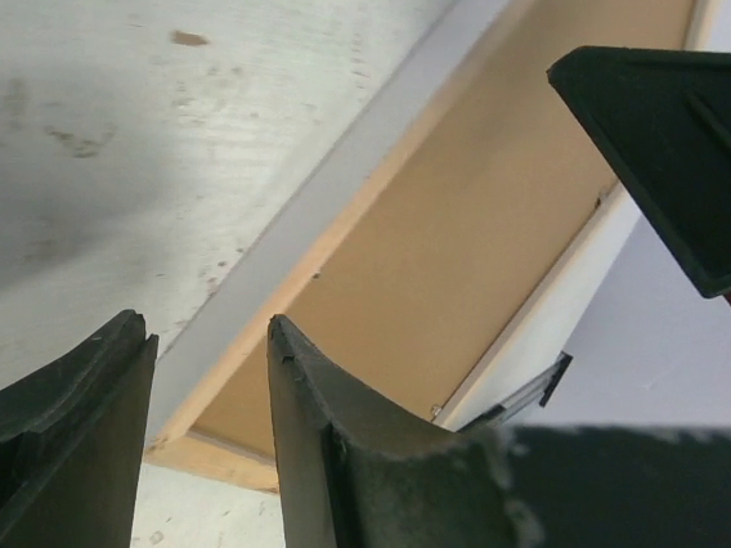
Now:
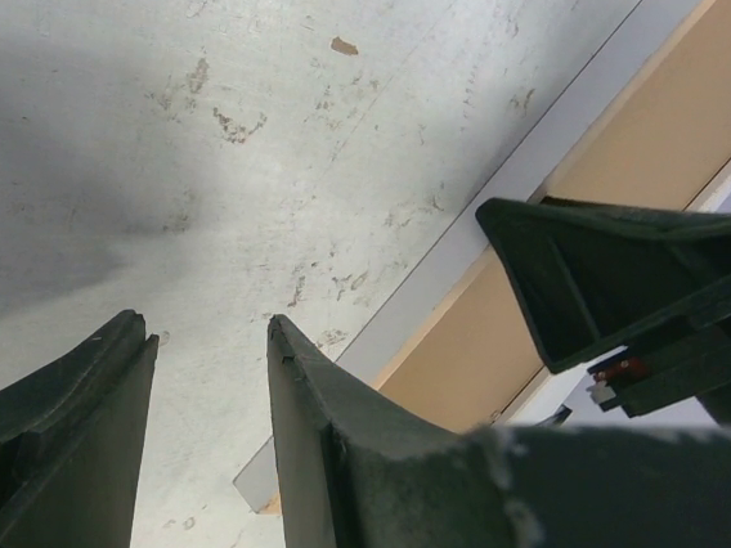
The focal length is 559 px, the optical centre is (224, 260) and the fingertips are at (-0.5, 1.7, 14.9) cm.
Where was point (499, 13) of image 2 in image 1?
out of view
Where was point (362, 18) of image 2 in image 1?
[201, 5]
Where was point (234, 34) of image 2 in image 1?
[45, 45]
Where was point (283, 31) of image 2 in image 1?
[107, 33]
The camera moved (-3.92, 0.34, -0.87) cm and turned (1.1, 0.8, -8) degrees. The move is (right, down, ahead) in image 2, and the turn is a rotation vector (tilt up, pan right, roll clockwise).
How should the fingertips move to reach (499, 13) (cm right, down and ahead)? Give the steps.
Match in image 1: out of view, so can't triangulate
Estimated depth: about 19.8 cm
Right of the camera: about 9.9 cm
Down from the camera: about -8.9 cm
From the fingertips = (right, down, depth) - fingertips = (9.9, -8.9, 19.8) - (-0.5, 1.7, 14.9) = (10.4, -10.6, 4.9) cm
Would the fingertips close on that exact spot? no
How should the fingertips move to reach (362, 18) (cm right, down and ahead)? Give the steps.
Match in image 1: (201, 5)
Lens distortion: small
With the camera's turn undone = (201, 5) rotated by (-1.1, -0.8, 8) degrees = (228, 17)
Shift in x = 228 - 362 = -134 px
Pixels from centre = 228 - 224 = 4 px
Depth = (focal length * move right - pixels from centre * move ahead) / shift = (559 * (-3.92) - 4 * (-0.87)) / (-134) = (-2191.28 - (-3.48)) / (-134) = -2187.8 / (-134) = 16.3 cm
Right of the camera = (x - centre x) * depth / focal length = (362 - 224) * 16.3 / 559 = 4.0 cm
Down from the camera = (y - centre y) * depth / focal length = (18 - 260) * 16.3 / 559 = -7.1 cm
From the fingertips = (right, down, depth) - fingertips = (4.0, -7.1, 16.3) - (-0.5, 1.7, 14.9) = (4.5, -8.8, 1.4) cm
Would the fingertips close on that exact spot? no
